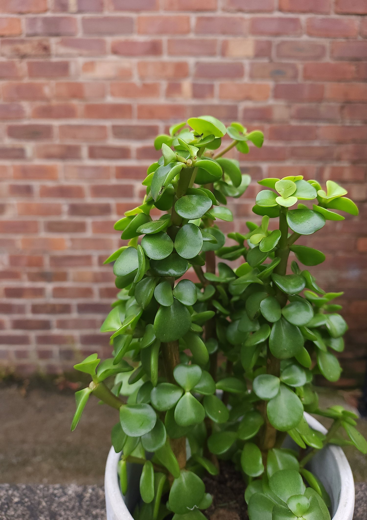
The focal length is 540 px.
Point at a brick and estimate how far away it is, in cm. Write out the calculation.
Position in the image: (329, 71)
Endpoints: (303, 71), (355, 71)
Size in pixels = 355 - 303 = 52 px
Real size ≈ 21.5 cm
Distance from the camera = focal length * real size / size in pixels = 540 * 21.5 / 52 = 223.3 cm
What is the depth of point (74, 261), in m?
2.50
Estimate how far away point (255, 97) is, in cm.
225.5
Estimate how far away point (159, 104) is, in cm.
226.4
